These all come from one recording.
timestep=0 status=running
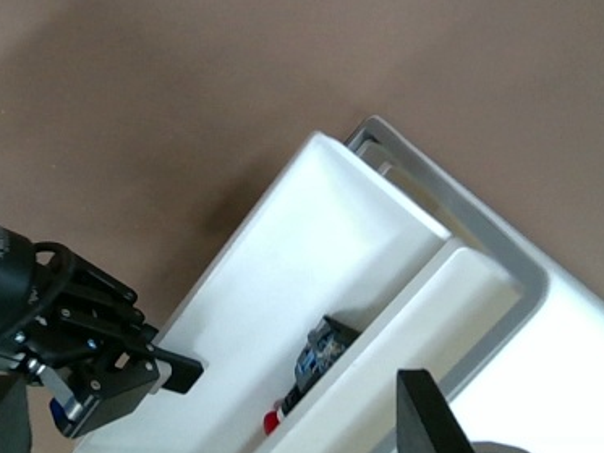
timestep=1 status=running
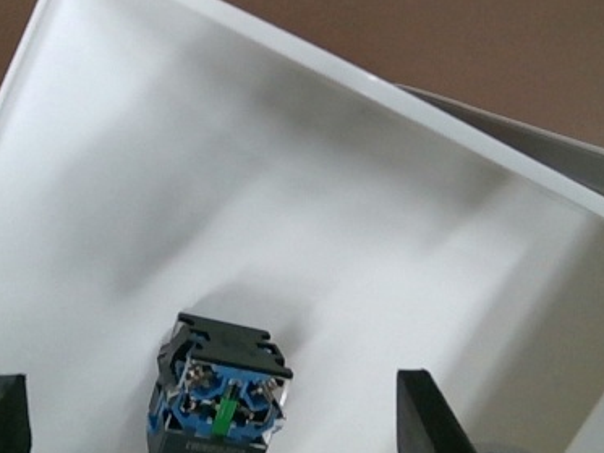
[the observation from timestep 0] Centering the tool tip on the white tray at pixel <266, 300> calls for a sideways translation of 21 mm to the right.
